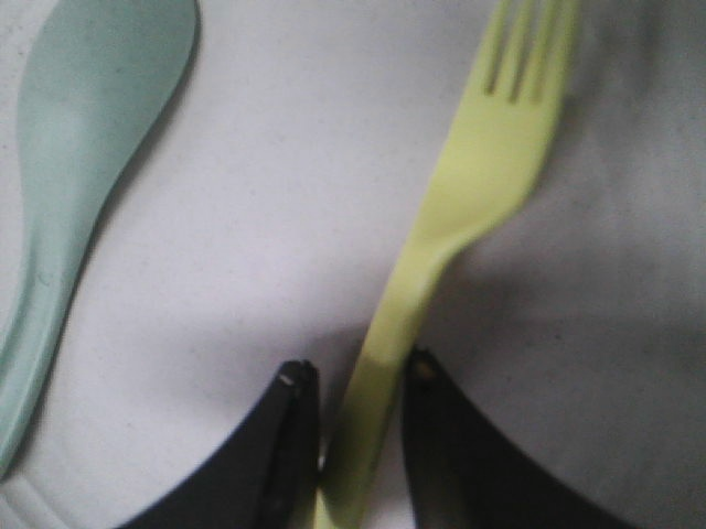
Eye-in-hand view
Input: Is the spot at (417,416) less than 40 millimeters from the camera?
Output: no
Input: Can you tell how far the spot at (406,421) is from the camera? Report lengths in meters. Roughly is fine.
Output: 0.10
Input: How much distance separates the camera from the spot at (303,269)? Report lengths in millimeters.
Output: 134
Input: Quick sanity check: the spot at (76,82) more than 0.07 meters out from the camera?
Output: yes
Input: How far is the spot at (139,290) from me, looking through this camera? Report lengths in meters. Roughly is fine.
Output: 0.14
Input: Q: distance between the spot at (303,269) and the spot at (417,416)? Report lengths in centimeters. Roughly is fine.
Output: 5
